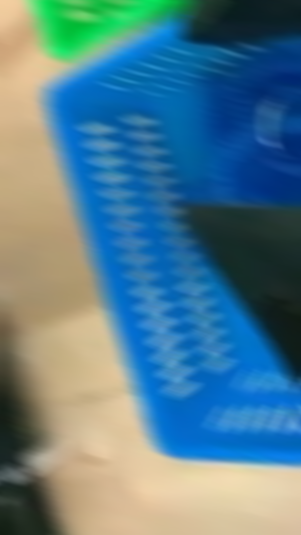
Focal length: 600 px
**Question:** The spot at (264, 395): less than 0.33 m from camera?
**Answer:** yep

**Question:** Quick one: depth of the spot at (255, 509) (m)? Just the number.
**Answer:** 0.301

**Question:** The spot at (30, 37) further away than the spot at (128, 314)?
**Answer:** yep

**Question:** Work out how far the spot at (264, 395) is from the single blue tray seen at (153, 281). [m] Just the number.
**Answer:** 0.062

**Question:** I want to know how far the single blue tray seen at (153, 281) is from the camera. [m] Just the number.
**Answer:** 0.251

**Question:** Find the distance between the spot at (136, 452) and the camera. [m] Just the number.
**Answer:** 0.340

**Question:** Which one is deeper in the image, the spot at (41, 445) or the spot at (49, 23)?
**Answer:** spot at (41, 445)

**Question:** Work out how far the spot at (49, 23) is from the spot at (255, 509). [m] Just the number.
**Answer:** 0.239

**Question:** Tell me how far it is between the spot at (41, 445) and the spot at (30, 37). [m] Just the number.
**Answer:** 0.248

